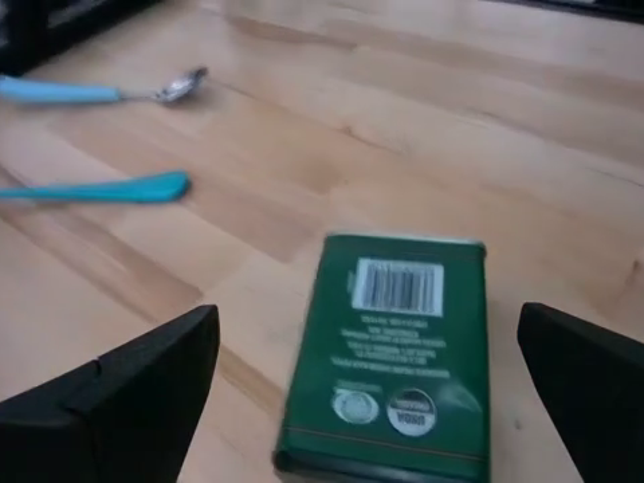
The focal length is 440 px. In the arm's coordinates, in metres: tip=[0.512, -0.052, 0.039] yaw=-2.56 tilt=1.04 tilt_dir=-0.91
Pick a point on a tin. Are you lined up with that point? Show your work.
Tin: at (388, 356)
Going straight down, the gripper lands at: (376, 362)
Gap right in the image: about 0.004 m
Gap up in the image: about 0.002 m
Image right, in the arm's axes = (cos(yaw), sin(yaw)) = (cos(-2.56), sin(-2.56)) = (-0.836, -0.549)
Image up, in the arm's axes = (-sin(yaw), cos(yaw)) = (0.549, -0.836)
Move = gap right * image right + gap up * image up = 0.004 * (-0.836, -0.549) + 0.002 * (0.549, -0.836) = (-0.002, -0.004) m
New position = tip + move = (0.512, -0.052) + (-0.002, -0.004) = (0.510, -0.056) m
Distance to move = sqrt((-0.002)^2 + (-0.004)^2) = 0.004 m
Lined up (within 0.02 m)? 0.004 < 0.02, so yes
